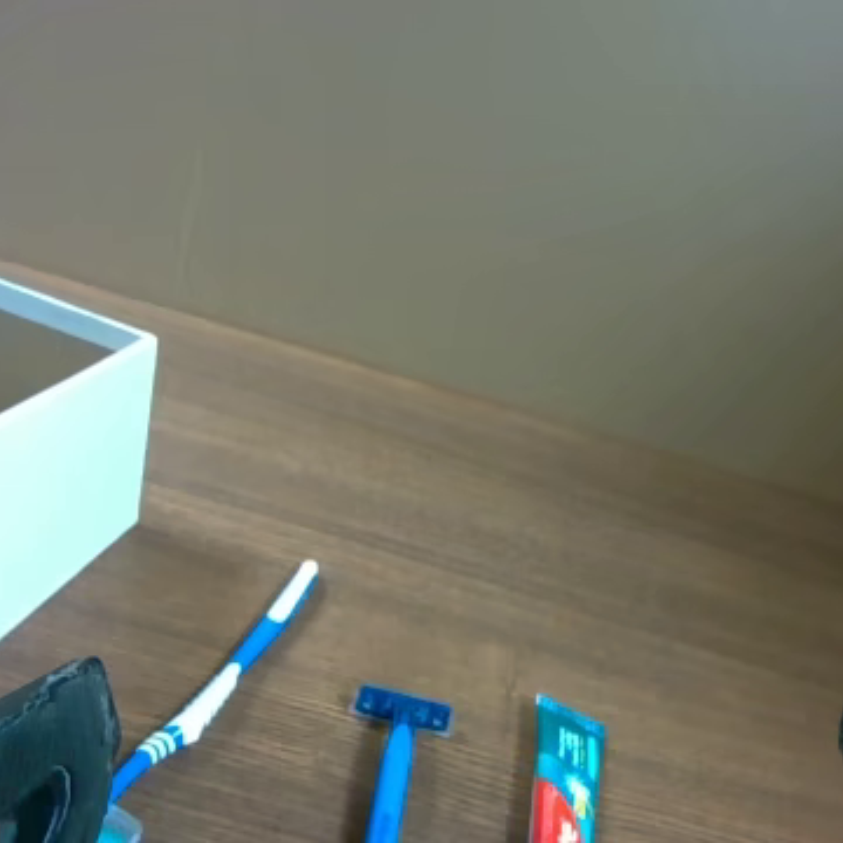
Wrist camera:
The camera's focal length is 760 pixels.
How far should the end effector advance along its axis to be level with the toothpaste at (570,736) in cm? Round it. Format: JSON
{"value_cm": 17}
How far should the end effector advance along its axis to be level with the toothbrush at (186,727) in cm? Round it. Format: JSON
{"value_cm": 13}
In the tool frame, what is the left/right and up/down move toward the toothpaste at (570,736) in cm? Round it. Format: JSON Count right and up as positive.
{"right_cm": 3, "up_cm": -19}
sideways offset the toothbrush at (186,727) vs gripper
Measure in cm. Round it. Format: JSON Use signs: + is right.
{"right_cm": -11}
